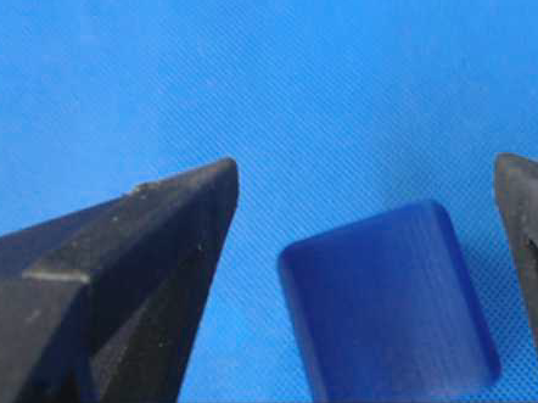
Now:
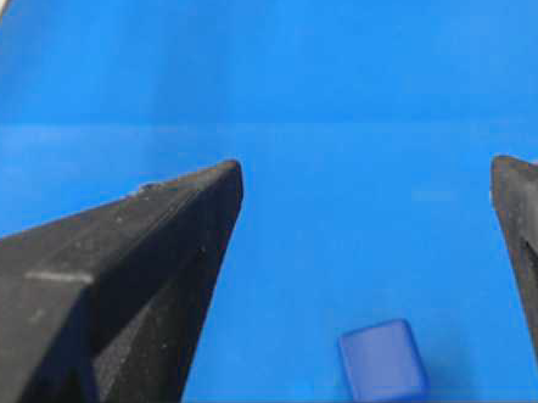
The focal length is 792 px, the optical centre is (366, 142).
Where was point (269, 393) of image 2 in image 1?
hidden
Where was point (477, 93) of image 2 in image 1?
out of view
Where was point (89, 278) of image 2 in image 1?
on the gripper
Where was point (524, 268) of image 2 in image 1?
on the gripper
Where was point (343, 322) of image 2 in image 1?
[321, 175]
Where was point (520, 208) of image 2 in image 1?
on the gripper
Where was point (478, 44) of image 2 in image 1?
out of view
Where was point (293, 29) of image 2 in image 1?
out of view
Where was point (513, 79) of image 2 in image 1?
out of view
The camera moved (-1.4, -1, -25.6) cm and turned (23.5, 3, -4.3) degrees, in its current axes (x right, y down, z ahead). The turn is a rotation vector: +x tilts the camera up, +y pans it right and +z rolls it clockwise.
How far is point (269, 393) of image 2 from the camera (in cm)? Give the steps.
In image 1: hidden, so can't triangulate
Depth ≈ 42.1 cm
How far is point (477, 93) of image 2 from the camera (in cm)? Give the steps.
In image 1: out of view, so can't triangulate
Depth ≈ 56.6 cm
